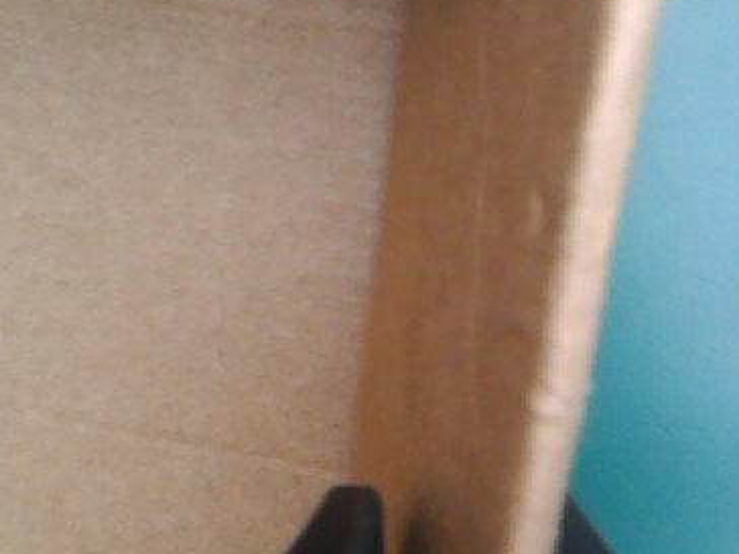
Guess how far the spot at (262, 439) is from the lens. Roughly 18.1 cm from the viewpoint.
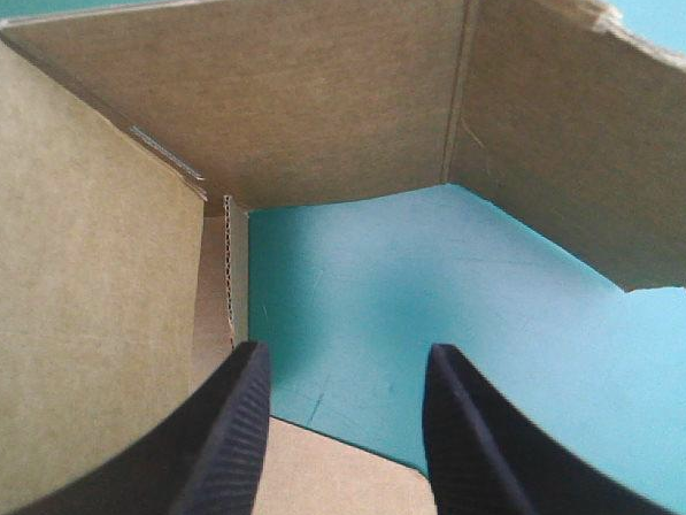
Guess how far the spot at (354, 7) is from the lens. Roughly 12.6 cm from the viewpoint.
